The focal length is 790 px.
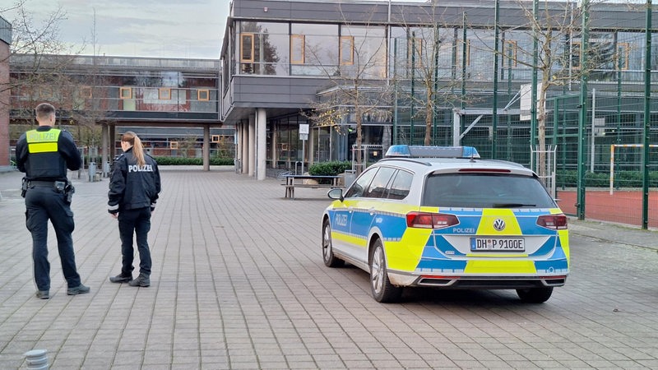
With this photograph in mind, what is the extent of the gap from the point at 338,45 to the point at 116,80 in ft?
93.0

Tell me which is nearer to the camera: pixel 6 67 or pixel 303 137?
pixel 303 137

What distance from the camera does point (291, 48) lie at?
39969 mm

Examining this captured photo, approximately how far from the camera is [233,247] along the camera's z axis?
43.9ft

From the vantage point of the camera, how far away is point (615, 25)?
25.7 meters

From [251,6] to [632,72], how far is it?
61.2ft

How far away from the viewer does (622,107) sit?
2884 centimetres

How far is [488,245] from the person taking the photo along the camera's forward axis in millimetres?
7723

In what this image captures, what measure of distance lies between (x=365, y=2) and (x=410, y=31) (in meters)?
6.52

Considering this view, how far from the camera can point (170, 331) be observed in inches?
272

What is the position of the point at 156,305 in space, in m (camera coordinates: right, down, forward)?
(-1.77, 1.24, 8.14)

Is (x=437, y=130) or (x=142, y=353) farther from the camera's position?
(x=437, y=130)

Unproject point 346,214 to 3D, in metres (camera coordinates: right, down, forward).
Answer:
(0.22, 0.37, 10.01)

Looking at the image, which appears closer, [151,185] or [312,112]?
[151,185]

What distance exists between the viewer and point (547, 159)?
20469 millimetres

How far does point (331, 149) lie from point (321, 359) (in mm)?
33192

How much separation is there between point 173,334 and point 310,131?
37077mm

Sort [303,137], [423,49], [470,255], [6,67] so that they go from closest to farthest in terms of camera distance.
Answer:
[470,255] < [423,49] < [303,137] < [6,67]

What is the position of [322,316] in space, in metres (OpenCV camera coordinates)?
(-0.07, 1.27, 7.64)

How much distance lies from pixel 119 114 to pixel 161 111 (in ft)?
10.8

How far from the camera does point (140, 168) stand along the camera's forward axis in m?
9.27

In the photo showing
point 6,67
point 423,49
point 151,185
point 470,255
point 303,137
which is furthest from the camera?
point 6,67

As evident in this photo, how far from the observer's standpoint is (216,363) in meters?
5.90
